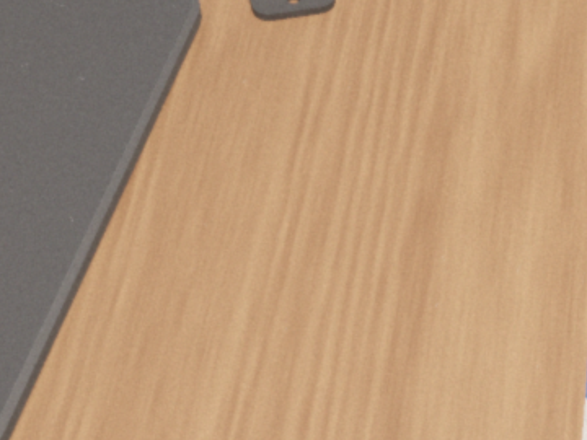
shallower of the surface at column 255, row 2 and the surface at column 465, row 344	the surface at column 465, row 344
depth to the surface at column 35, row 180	324 mm
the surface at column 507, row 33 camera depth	356 mm
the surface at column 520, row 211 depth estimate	323 mm
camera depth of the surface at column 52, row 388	301 mm
